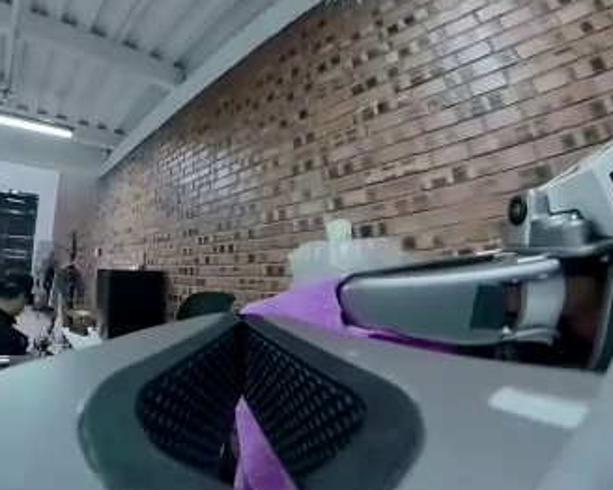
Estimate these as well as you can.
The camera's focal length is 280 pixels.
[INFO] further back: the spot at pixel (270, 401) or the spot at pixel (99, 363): the spot at pixel (270, 401)
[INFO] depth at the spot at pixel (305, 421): 8.2 centimeters
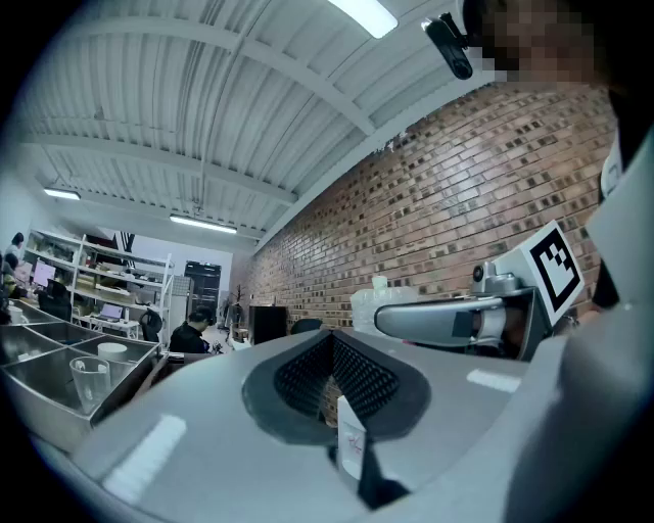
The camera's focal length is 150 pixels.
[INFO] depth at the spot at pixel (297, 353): 7.0 centimeters
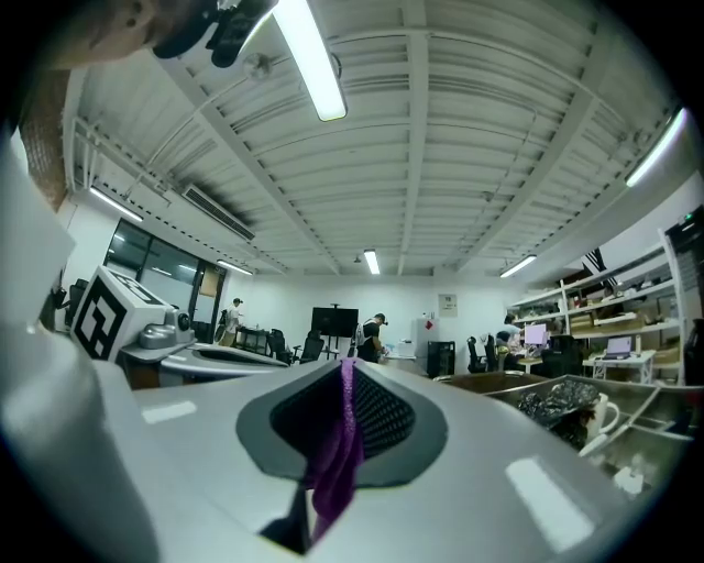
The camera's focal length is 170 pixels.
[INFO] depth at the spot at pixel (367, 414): 7.7 centimeters
